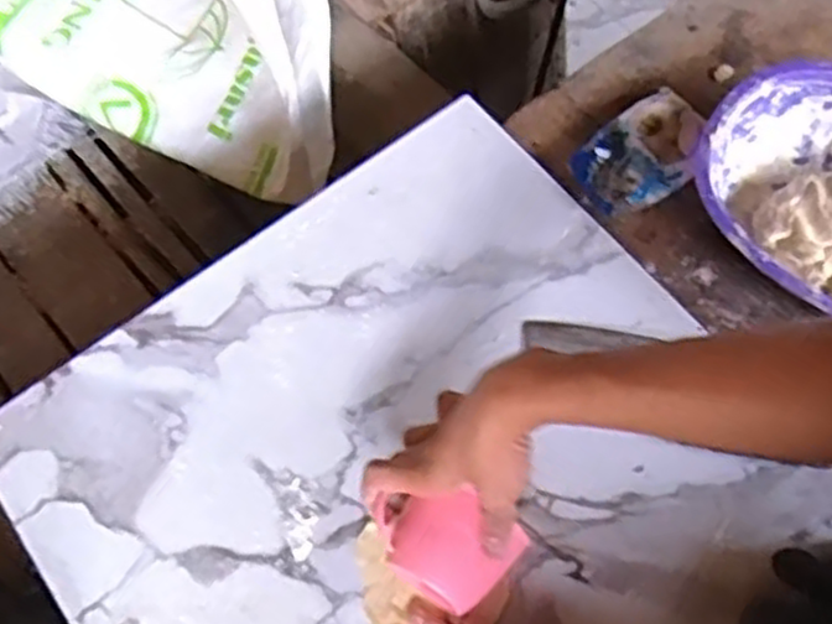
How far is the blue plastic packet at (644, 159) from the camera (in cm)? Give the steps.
Opposite edges: (585, 200), (698, 114)
Real size ≈ 12.0 cm
Size in pixels = √((698 − 585)² + (200 − 114)²) = 142 px
Focal length ≈ 880 px
Depth = focal length × real size ÷ size in pixels = 880 × 12.0 ÷ 142 = 74.4 cm
